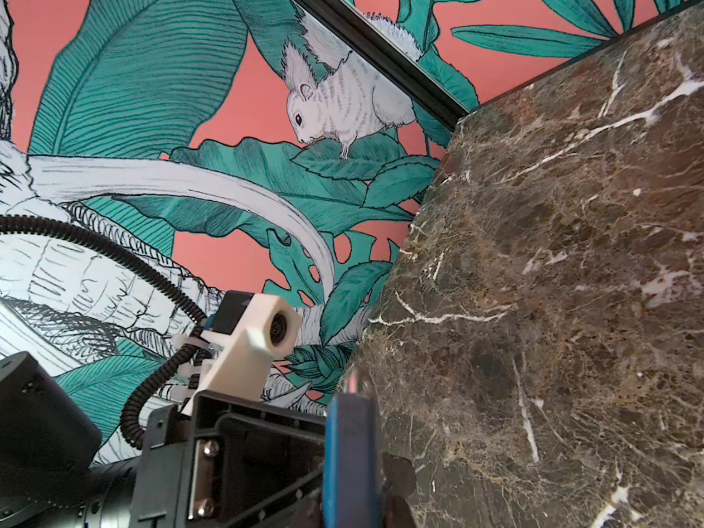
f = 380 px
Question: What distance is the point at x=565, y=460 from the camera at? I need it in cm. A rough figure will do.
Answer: ~25cm

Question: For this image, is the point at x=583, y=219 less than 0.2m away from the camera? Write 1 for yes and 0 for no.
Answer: 0

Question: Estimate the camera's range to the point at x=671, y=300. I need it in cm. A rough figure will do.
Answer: ~25cm

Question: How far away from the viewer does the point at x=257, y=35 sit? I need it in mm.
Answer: ~595mm

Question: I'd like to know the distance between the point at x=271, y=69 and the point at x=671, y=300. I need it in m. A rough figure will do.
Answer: ~0.57m

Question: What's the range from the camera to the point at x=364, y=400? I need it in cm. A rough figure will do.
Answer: ~9cm

